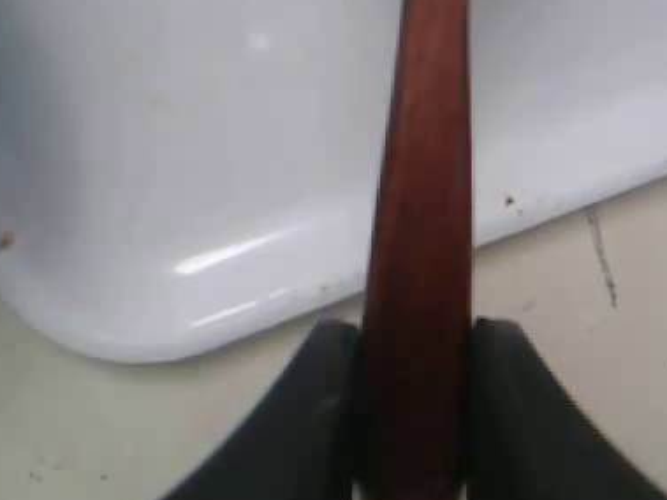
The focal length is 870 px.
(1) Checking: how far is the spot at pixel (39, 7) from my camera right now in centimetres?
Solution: 15.4
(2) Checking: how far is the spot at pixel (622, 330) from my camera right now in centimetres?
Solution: 22.0
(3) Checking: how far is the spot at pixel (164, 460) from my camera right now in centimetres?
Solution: 19.4
